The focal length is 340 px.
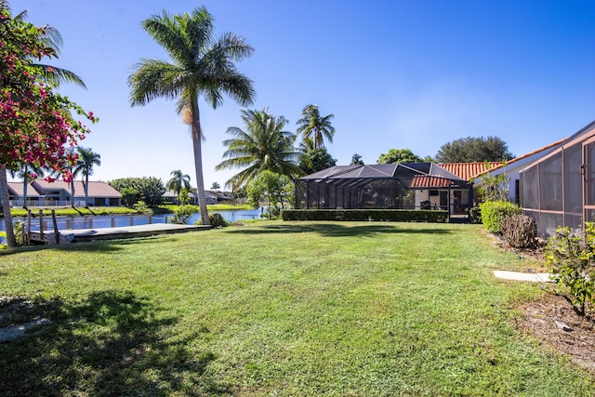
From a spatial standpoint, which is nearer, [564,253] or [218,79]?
[564,253]

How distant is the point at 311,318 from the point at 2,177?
15864 mm

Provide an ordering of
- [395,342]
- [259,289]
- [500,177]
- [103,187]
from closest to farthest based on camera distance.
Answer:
[395,342], [259,289], [500,177], [103,187]

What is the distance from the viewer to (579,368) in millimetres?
2652

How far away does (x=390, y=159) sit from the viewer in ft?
124

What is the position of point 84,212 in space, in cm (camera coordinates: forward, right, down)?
(4556, -2837, 185)

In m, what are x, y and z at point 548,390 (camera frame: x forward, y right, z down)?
(2.38, 1.74, 1.33)

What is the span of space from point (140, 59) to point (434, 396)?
17.7 meters

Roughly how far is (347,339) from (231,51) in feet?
50.9

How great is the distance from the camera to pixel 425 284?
16.2 feet

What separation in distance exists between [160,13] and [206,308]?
50.8ft

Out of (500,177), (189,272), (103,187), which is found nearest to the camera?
(189,272)

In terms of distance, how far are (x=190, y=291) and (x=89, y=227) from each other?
15108 millimetres

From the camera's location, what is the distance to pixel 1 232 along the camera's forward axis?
61.2 feet

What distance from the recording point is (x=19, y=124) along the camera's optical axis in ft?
12.7

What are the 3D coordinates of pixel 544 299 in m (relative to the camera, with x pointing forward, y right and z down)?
(4.25, 3.06, 1.26)

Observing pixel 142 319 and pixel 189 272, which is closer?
pixel 142 319

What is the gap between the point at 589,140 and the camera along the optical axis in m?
5.70

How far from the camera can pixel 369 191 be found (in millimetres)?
21359

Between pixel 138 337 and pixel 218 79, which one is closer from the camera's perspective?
pixel 138 337

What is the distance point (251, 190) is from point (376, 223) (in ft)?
30.8

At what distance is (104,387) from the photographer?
95.0 inches

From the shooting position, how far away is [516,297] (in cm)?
431
